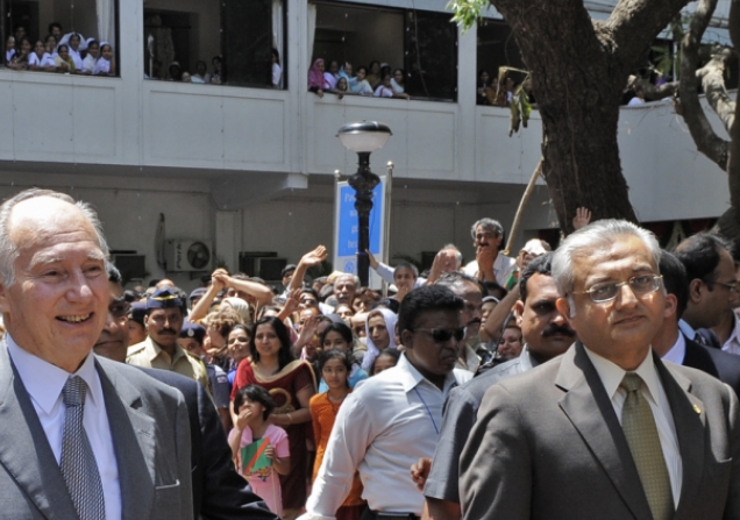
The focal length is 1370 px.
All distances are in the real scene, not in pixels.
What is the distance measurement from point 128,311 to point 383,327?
236cm

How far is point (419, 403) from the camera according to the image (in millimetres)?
5368

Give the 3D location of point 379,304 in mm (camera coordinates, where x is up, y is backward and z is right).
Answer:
(-382, -11792, 83)

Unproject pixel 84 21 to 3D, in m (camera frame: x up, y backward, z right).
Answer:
(3.67, -21.24, -4.40)

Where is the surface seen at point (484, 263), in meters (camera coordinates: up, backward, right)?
(-0.03, -11.01, 0.91)

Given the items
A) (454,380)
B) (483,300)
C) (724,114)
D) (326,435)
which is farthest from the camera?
(724,114)

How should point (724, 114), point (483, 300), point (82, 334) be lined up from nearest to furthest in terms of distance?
point (82, 334) → point (483, 300) → point (724, 114)

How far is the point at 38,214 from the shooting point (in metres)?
2.96

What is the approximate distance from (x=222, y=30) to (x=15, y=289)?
19523mm

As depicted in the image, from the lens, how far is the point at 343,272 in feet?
43.9

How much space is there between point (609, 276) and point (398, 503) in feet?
7.02

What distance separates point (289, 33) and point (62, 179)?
438 centimetres

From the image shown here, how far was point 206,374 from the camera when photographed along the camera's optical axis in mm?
9026

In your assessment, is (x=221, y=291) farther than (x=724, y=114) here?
No

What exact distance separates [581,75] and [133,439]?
23.1 ft

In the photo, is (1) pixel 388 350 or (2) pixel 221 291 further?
(2) pixel 221 291

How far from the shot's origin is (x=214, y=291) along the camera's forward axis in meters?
11.2

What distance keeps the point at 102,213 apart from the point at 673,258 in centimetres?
1871

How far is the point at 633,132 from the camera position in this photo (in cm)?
2385

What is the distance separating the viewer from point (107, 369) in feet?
10.2

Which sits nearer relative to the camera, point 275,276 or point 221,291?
point 221,291

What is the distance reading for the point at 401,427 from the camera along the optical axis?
210 inches

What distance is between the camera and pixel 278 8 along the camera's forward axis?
22.4 meters
